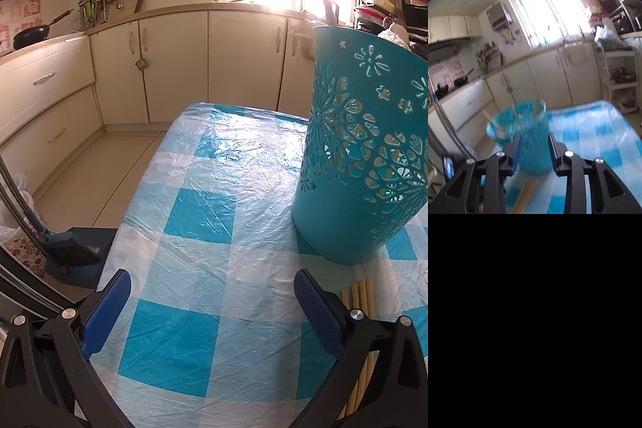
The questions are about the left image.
Where along the depth axis is pixel (x=42, y=251), counting from the camera?
1) 52.5 centimetres 2) 103.9 centimetres 3) 73.8 centimetres 4) 37.3 centimetres
=> 4
Checking: how far is the checked tablecloth near (x=180, y=230) from my camera right now?
1) 7.8 centimetres 2) 16.2 centimetres
=> 2
Quick one: depth of pixel (x=112, y=305)?
1) 5.5 centimetres 2) 8.3 centimetres 3) 12.5 centimetres 4) 18.9 centimetres
=> 2
Pixel (x=160, y=55) is how far from the camera?
1) 78.0 centimetres 2) 33.5 centimetres 3) 51.1 centimetres
=> 1
Give an estimate of the distance between pixel (x=107, y=316) and pixel (x=305, y=253).
1) 86.8 centimetres 2) 14.6 centimetres 3) 26.4 centimetres 4) 47.9 centimetres
=> 2
What's the distance between the checked tablecloth near (x=180, y=230) and pixel (x=133, y=132)?
1) 125.6 centimetres 2) 194.6 centimetres
=> 1
